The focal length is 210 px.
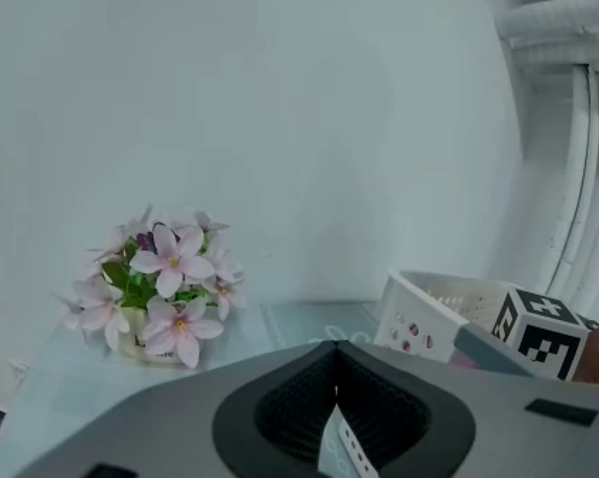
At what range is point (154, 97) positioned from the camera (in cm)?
30.5

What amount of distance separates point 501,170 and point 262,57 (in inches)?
38.23

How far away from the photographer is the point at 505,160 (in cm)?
63.6

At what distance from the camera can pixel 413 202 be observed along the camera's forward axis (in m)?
0.537

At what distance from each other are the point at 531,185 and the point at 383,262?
96.0 centimetres

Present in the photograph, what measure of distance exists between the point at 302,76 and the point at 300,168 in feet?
0.611

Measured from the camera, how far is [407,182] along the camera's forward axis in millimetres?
511

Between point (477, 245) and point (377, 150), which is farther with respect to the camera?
point (477, 245)

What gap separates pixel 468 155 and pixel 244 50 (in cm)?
71.5

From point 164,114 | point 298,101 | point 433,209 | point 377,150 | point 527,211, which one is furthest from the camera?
point 527,211

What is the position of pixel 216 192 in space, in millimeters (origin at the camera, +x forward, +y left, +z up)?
(389, 153, 84)

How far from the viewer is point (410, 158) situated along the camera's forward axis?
1.611 feet

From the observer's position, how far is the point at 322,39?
343 millimetres

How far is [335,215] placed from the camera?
47.6 centimetres

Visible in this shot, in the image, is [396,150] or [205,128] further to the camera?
[396,150]

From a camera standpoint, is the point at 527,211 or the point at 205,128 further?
the point at 527,211

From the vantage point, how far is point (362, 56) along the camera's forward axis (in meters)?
0.374

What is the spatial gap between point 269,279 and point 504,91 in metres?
1.123

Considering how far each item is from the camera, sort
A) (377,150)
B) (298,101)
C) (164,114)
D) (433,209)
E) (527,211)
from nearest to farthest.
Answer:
(164,114), (298,101), (377,150), (433,209), (527,211)

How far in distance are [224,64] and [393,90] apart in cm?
37.6

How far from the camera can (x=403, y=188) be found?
51.3cm

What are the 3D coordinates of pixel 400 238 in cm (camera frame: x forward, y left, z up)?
(56.3, -28.4, 0.1)

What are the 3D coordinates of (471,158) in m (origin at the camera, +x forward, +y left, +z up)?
(0.565, -0.580, 0.280)
